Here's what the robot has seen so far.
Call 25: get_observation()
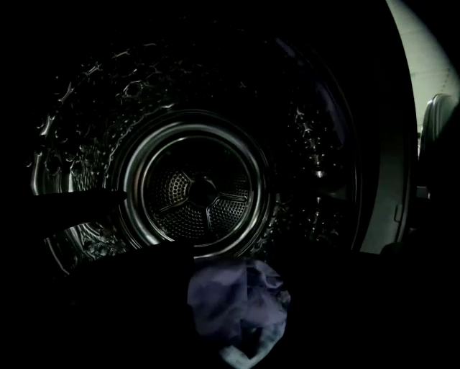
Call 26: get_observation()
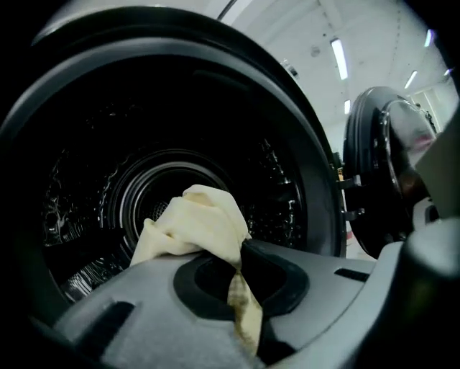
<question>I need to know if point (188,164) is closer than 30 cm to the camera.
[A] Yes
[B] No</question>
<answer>B</answer>
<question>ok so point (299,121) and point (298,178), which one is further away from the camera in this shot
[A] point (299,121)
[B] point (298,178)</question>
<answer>B</answer>
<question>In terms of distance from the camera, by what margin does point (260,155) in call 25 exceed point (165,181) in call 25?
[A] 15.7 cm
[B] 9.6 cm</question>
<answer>B</answer>
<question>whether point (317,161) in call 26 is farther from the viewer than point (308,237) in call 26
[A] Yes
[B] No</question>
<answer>B</answer>
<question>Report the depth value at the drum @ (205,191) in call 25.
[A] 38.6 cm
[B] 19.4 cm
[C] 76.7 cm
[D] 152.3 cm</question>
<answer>A</answer>
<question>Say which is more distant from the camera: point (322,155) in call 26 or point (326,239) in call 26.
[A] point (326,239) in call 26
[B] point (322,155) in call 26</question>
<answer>A</answer>
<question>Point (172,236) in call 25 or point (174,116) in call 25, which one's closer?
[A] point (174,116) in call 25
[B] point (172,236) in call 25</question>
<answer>A</answer>
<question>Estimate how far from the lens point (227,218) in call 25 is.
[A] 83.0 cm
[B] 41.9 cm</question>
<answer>B</answer>
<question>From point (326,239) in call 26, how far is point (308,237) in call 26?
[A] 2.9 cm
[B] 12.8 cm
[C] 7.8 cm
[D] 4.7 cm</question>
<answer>D</answer>
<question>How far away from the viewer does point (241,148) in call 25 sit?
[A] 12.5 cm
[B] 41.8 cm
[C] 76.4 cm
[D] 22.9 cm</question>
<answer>B</answer>
